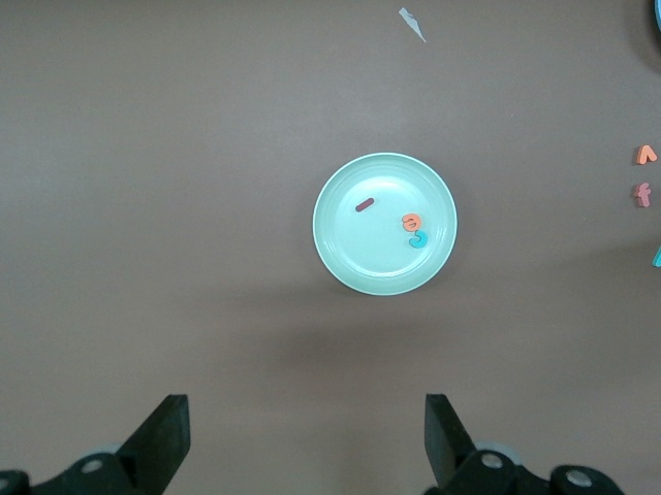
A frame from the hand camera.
the green plate at [356, 249] z distance from camera: 0.574 m
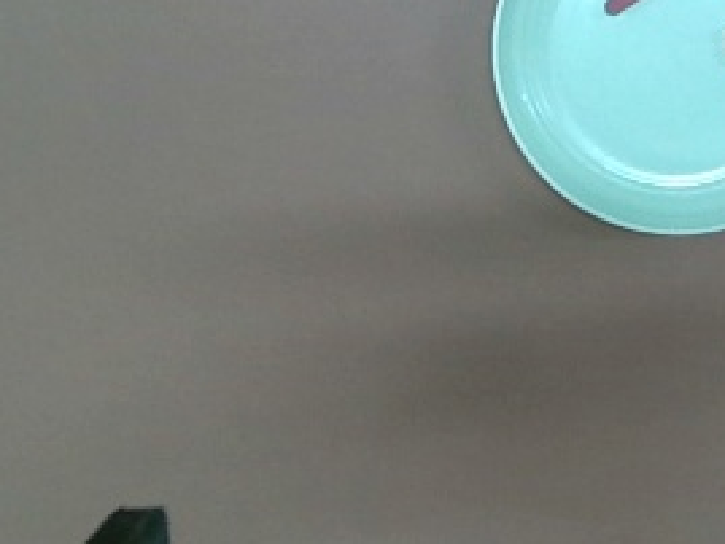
the green plate at [621, 141] z distance from camera: 0.553 m
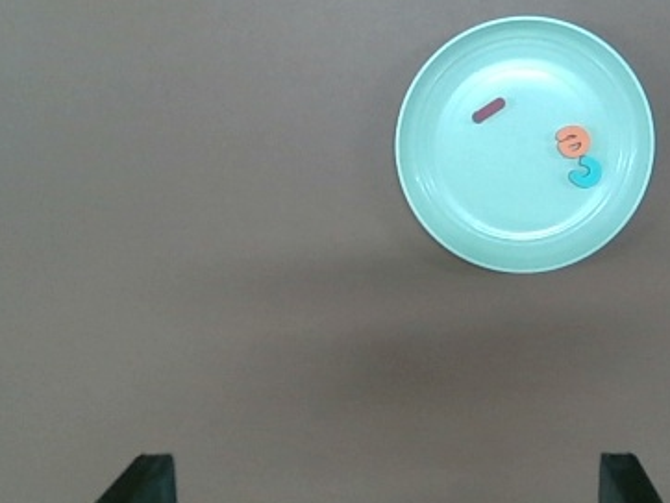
the green plate at [483, 206] z distance from camera: 0.562 m
